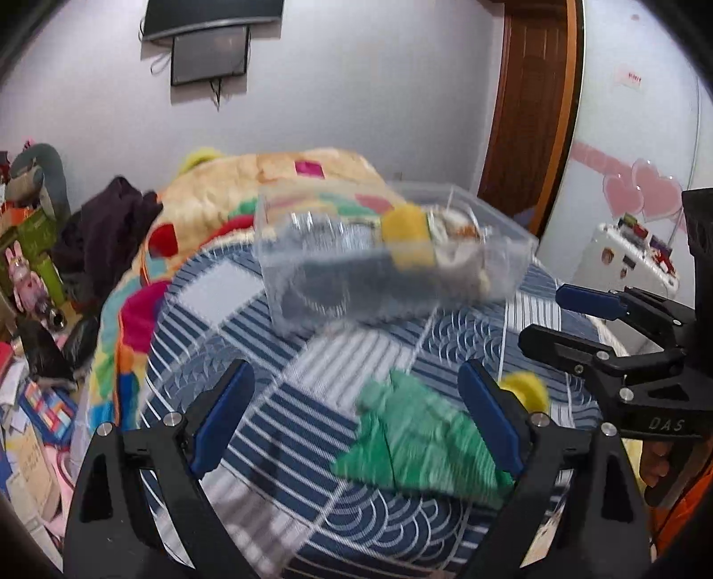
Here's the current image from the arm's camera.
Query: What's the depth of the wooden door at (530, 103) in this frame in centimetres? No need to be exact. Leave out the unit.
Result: 138
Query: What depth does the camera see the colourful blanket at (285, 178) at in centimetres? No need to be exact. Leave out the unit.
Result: 67
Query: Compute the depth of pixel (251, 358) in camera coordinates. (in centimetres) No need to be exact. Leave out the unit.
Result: 19
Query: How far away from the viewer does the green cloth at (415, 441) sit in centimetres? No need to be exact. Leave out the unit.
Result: 13
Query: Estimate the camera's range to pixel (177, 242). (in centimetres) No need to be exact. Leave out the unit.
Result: 51
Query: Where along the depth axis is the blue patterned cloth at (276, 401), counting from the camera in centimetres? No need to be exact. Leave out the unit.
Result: 16
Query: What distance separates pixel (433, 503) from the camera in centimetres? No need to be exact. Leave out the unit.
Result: 12
